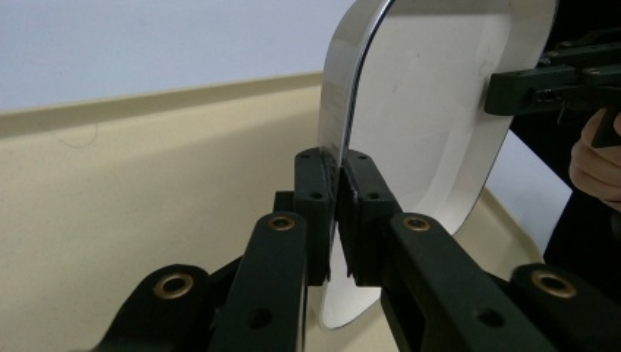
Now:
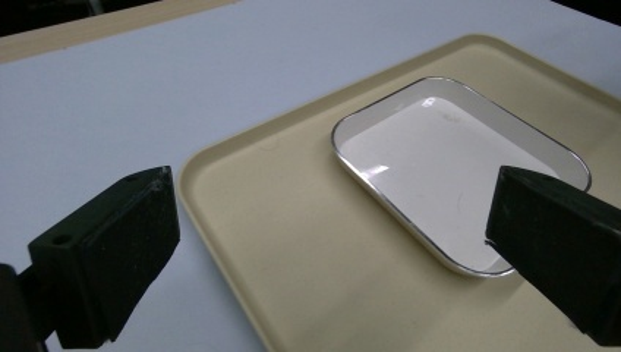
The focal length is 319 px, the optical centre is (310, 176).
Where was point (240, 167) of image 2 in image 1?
[7, 167]
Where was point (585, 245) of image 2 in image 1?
on the gripper
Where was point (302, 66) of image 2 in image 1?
[171, 40]
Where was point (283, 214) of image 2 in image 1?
[59, 258]
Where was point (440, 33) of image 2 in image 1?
hidden
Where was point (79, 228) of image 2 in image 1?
on the gripper
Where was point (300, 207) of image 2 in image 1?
[95, 248]
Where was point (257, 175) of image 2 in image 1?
[34, 184]
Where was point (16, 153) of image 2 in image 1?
out of view
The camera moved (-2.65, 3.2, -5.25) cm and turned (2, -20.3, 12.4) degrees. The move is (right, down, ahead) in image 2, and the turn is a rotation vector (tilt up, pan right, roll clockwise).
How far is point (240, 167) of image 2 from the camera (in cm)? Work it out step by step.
Same point in image 1: (7, 167)
Lens distortion: small
Corrected for the turn = (7, 167) rotated by (-2, 20.3, -12.4) degrees = (177, 220)
Parallax in x = 177 - 240 = -63 px
Pixels from centre = 177 - 310 = -133 px
Depth = (focal length × move right - pixels from centre × move ahead) / parallax = (319 × (-2.65) - (-133) × (-5.25)) / (-63) = (-845.35 - 698.25) / (-63) = -1543.6 / (-63) = 24.5 cm
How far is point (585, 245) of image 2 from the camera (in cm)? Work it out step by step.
Same point in image 1: it moves with the camera, so can't triangulate
Depth by eye ≈ 6.6 cm
